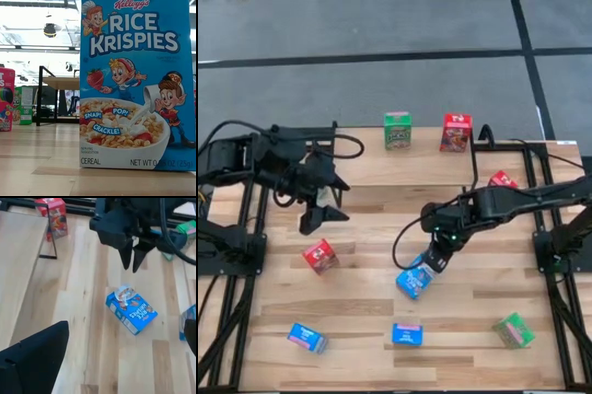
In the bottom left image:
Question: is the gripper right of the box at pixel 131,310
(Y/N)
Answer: N

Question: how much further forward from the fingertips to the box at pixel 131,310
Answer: 317 millimetres

